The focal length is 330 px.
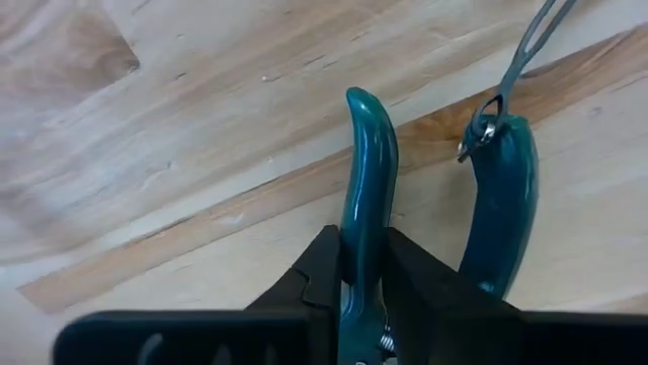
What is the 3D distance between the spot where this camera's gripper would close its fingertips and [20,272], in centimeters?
11.5

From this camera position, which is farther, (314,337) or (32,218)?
(32,218)

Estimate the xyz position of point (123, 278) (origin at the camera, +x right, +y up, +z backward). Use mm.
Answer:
(-70, -32, -112)

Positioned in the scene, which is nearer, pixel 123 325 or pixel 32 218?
pixel 123 325

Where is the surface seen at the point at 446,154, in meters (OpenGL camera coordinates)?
(0.034, 0.009, -0.092)

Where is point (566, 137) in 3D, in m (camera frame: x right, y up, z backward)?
(0.066, 0.013, -0.090)

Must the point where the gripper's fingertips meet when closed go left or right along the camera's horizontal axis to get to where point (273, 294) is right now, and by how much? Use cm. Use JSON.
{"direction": "left", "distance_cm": 2.0}

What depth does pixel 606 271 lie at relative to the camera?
0.361ft

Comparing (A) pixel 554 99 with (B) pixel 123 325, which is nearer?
(B) pixel 123 325

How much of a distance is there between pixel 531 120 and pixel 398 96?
0.121 feet

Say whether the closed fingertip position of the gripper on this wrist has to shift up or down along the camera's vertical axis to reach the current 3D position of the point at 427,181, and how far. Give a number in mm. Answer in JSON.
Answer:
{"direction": "up", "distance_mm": 20}

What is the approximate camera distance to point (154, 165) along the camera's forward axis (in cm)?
9.4

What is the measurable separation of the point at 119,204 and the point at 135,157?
1.7 centimetres

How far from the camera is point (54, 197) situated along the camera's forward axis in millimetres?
98

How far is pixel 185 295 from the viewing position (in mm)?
115

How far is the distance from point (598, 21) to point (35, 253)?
175 mm

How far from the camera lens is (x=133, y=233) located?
10.4 cm

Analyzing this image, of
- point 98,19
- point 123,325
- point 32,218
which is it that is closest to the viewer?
point 123,325

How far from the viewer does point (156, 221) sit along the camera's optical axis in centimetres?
10.2

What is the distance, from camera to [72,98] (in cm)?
8.6

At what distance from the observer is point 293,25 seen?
78 millimetres

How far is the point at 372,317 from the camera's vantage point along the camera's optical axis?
95 millimetres

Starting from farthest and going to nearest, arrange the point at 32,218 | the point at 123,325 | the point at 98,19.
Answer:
the point at 32,218
the point at 98,19
the point at 123,325

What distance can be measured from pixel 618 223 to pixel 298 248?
0.101 m

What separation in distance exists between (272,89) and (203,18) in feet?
0.075

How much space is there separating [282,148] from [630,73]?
91mm

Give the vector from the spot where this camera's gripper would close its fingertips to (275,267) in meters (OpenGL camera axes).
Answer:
(-0.027, -0.008, 0.000)
